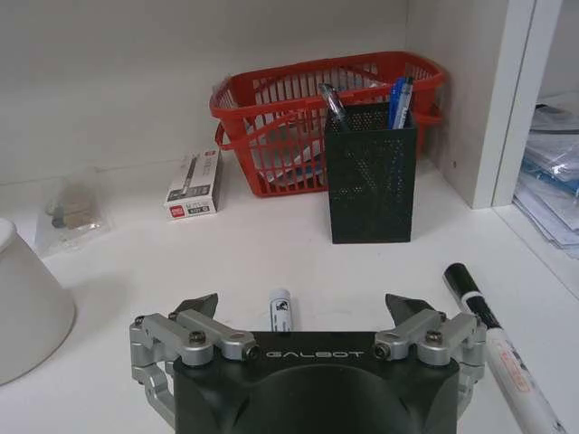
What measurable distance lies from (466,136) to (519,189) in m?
0.074

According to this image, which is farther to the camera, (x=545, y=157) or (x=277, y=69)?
(x=277, y=69)

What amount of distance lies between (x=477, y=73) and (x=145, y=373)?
33.8 cm

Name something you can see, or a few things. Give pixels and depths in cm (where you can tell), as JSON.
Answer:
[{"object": "black-capped marker", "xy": [493, 340], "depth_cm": 22.0}, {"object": "black mesh pen holder", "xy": [371, 173]}, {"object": "blue pen", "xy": [395, 103], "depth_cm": 30.7}, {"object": "white rounded mug", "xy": [27, 303], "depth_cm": 25.6}, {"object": "red basket", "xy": [272, 108], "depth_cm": 34.5}, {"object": "small white box", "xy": [196, 183], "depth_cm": 43.4}]

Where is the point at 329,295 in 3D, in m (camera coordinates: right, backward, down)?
(0.036, -0.285, 0.061)

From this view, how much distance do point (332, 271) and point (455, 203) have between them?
0.157m

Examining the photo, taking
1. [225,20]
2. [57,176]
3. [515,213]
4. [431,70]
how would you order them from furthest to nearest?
[57,176], [225,20], [431,70], [515,213]

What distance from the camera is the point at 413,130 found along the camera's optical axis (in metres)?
0.263

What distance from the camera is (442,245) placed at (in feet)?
1.029

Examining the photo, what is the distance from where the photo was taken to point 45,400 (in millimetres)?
240

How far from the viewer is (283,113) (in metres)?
0.348

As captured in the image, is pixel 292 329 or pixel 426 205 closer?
pixel 292 329

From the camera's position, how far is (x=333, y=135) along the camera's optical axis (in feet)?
0.900

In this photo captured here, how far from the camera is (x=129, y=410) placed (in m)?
0.228

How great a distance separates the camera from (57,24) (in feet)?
1.512

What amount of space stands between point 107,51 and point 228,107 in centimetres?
19.6

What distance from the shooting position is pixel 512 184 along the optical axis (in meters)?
0.334

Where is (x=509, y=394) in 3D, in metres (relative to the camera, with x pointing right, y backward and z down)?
(0.126, -0.198, 0.099)
